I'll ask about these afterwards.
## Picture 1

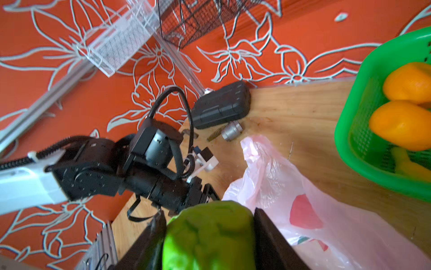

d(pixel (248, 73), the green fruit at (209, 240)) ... 0.618 m
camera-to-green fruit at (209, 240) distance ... 0.070 m
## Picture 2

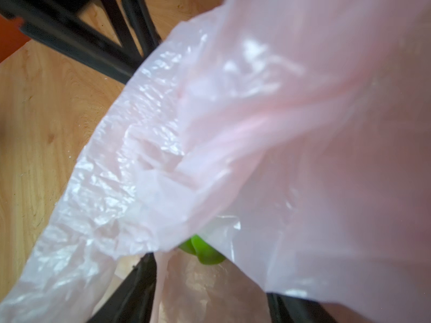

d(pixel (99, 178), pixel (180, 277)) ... 0.094 m
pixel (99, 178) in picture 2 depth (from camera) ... 0.089 m
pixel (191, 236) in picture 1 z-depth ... 0.071 m
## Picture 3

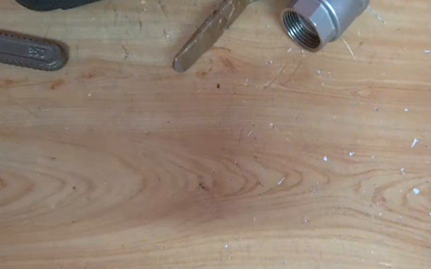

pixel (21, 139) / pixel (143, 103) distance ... 0.079 m
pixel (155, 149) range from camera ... 0.241 m
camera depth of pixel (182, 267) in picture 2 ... 0.140 m
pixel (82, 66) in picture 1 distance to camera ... 0.545 m
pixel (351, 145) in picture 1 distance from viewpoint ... 0.219 m
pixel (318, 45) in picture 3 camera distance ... 0.244 m
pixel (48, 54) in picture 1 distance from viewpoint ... 0.503 m
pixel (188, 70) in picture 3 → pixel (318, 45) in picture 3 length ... 0.095 m
